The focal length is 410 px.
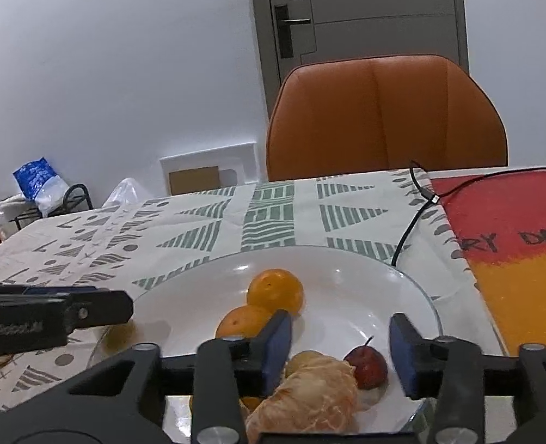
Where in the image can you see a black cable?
[413, 220]

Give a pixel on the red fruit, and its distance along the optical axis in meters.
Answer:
(366, 364), 0.202 meters

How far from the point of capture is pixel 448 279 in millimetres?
281

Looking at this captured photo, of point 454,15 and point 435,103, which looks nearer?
point 435,103

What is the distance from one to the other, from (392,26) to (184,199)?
1.37 metres

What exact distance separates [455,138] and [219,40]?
1.24m

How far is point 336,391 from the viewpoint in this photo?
0.607 feet

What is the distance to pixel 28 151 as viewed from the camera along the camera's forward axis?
1.95 m

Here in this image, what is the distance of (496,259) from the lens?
0.31 m

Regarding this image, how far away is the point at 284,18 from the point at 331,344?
161.3 centimetres

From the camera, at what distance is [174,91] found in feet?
5.74

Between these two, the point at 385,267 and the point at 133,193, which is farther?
the point at 133,193

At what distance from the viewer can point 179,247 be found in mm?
437

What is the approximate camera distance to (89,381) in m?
0.08

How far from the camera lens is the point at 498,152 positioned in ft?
2.29

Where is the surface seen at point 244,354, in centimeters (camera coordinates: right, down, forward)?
(-0.8, 3.2, 9.5)

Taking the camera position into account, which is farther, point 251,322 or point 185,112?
point 185,112

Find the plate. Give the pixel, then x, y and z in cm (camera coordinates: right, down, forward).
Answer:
(360,278), at (5.8, 3.8, 26.9)

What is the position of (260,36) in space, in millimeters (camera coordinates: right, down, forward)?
(-74, -785, 1610)

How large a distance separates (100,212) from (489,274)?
567 mm
